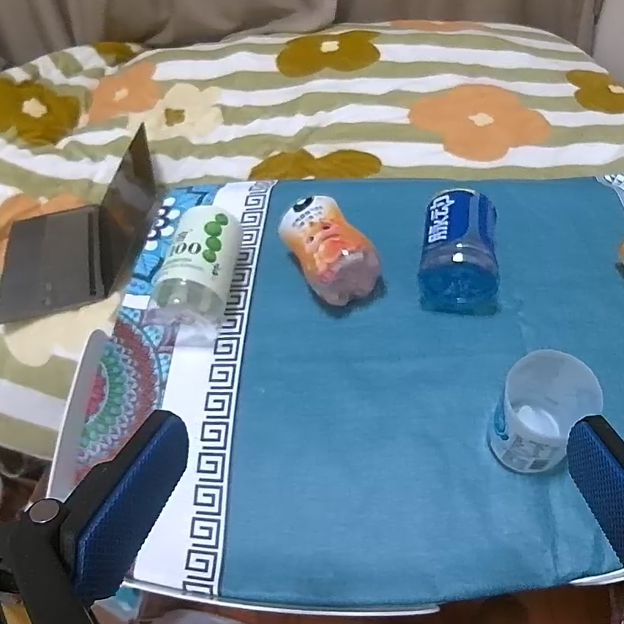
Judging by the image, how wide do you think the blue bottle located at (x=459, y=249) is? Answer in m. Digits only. 0.056
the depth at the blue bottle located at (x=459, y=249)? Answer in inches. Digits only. 12.9
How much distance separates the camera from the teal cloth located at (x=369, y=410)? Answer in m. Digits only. 0.316
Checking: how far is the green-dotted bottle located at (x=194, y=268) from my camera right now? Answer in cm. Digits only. 32.4
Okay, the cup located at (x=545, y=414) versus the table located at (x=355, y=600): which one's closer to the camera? table
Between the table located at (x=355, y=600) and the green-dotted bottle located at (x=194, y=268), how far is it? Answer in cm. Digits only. 26.3
